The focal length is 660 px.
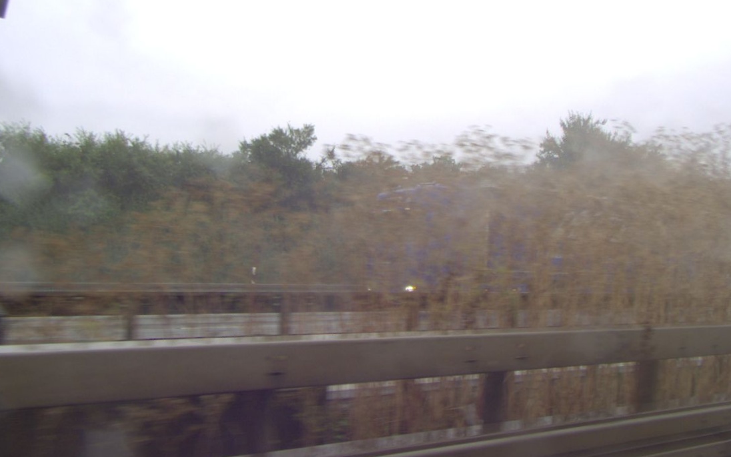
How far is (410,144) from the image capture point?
4995mm

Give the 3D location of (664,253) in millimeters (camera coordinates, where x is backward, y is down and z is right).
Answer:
(-4330, 159, 1912)

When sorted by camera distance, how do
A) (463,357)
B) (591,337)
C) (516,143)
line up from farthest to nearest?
(516,143) > (591,337) > (463,357)

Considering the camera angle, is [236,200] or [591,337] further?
[236,200]

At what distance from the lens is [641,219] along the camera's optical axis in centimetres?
456

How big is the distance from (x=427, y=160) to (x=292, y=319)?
1606 millimetres

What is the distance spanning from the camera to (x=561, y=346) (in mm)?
3487

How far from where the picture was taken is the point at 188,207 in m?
4.73

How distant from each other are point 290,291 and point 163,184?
1265mm

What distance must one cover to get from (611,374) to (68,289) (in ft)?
12.8

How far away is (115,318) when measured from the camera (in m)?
4.50

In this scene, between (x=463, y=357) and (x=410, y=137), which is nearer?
(x=463, y=357)

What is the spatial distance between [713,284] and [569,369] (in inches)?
76.7

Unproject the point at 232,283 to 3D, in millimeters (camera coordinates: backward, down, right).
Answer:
(-4975, 406, -1027)

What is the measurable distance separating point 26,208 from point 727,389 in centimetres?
2448

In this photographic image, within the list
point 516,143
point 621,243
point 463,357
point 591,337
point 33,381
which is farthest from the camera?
point 516,143

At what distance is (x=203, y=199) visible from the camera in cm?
471

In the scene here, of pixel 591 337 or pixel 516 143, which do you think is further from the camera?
pixel 516 143

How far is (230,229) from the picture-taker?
4.90m

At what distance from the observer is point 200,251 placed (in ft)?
15.7

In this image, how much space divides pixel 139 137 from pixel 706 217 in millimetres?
27166

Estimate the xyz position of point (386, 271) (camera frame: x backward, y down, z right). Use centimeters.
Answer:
(-500, 32, 15)

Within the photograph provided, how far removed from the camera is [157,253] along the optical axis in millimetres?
4621
